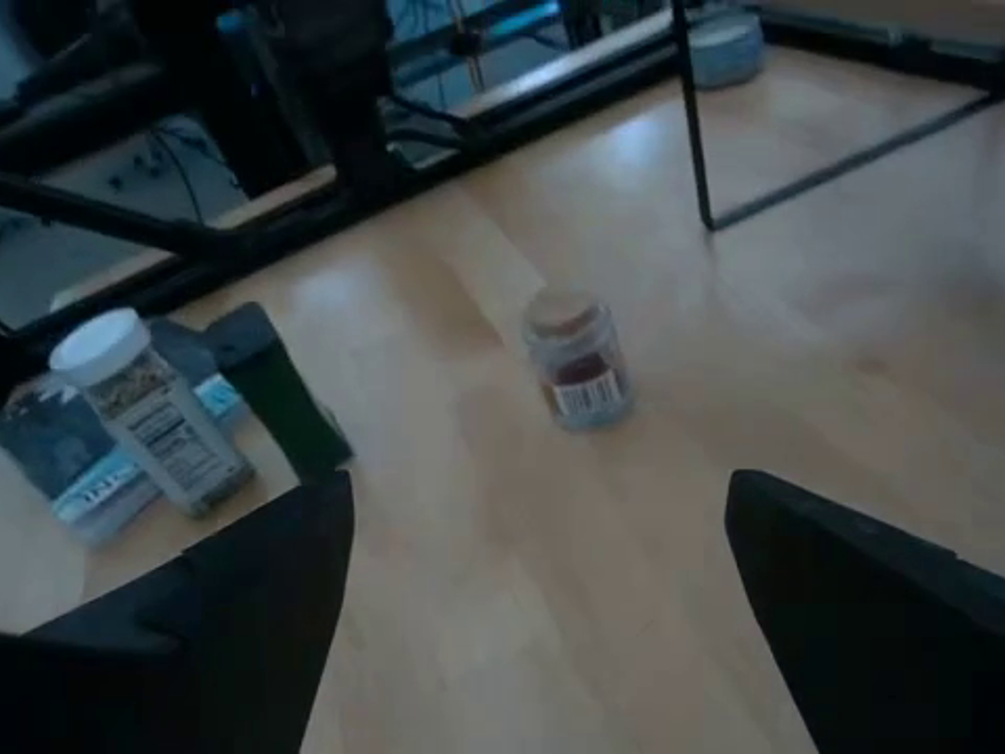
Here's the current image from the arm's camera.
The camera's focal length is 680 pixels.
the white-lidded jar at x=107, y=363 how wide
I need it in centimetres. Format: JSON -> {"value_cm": 4.2}
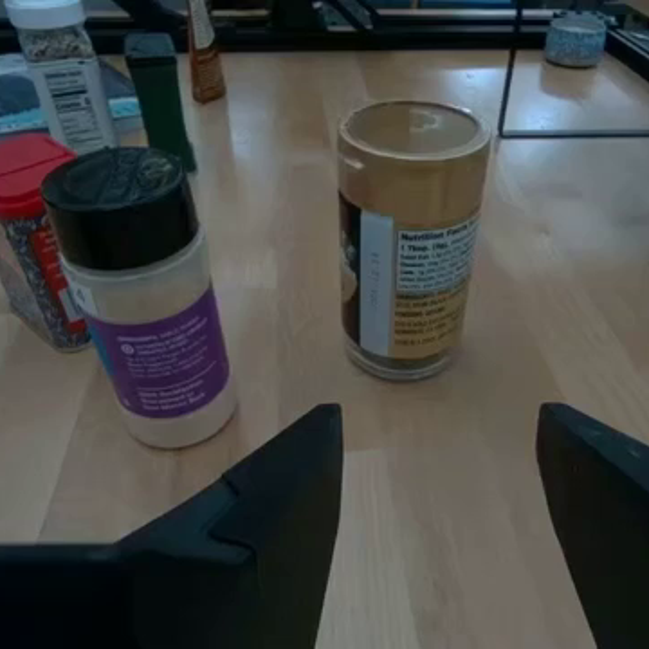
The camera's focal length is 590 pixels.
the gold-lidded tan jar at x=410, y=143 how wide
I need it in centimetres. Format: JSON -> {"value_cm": 5.4}
